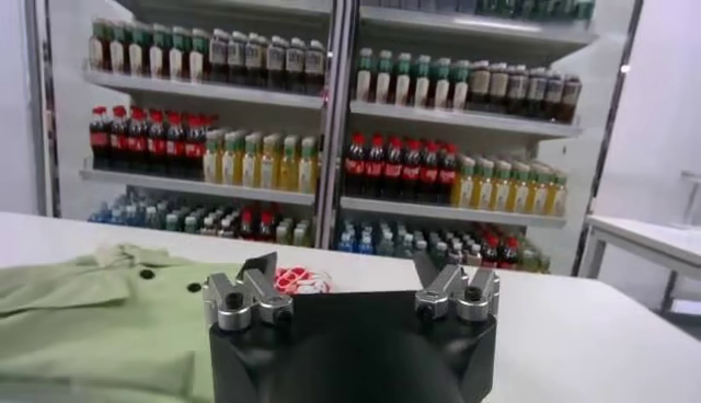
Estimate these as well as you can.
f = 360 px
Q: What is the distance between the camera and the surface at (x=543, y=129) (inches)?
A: 53.9 in, roughly.
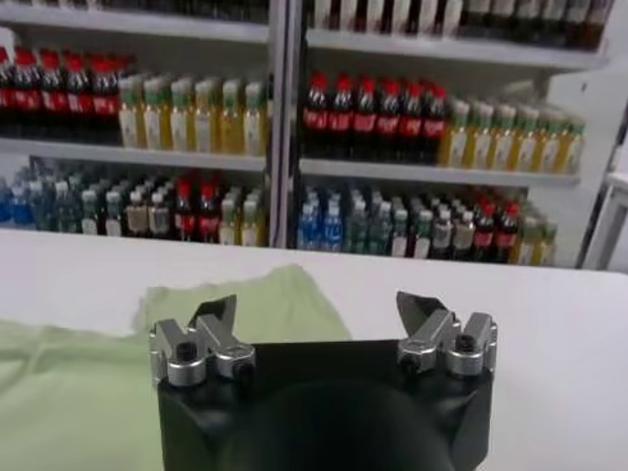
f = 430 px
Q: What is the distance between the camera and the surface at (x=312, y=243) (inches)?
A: 54.3 in, roughly.
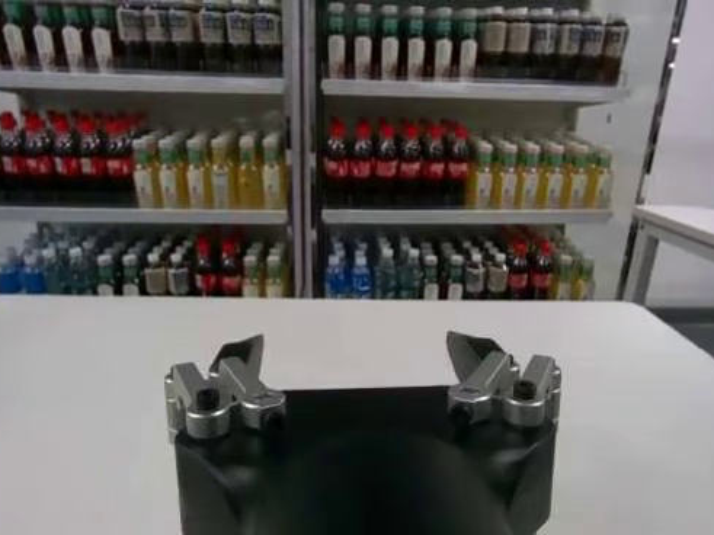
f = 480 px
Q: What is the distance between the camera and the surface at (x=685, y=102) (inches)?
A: 78.0 in, roughly.
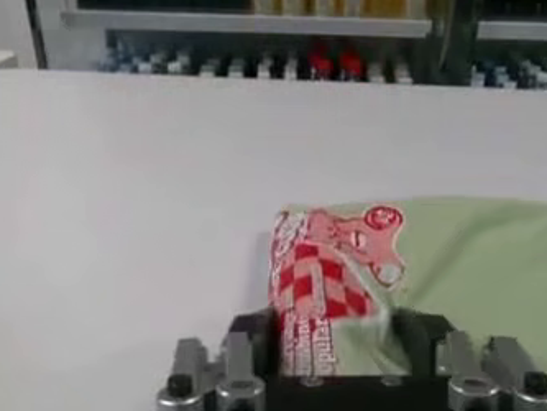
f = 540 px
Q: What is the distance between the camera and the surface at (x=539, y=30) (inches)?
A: 48.7 in, roughly.
